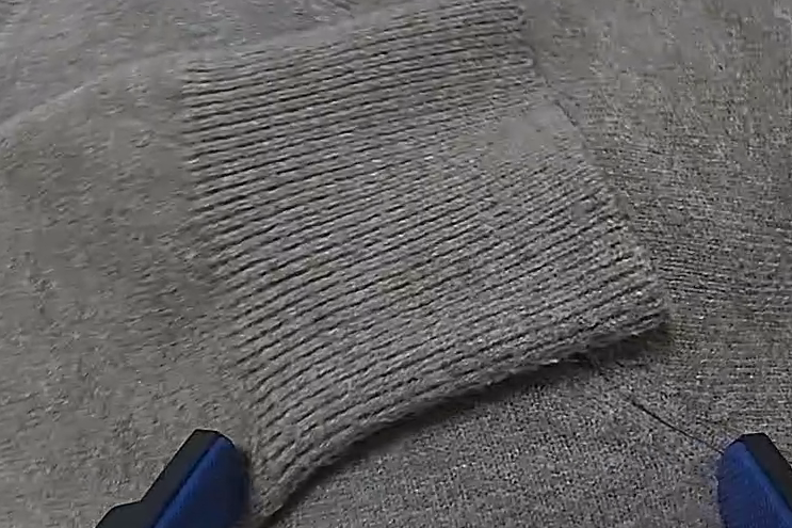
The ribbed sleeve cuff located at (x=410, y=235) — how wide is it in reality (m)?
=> 0.079 m.
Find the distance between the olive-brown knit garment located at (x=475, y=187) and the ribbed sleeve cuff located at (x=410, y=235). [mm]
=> 16 mm.
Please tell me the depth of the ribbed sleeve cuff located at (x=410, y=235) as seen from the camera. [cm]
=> 12.4 cm.
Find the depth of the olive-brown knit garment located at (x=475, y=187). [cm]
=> 12.7 cm.
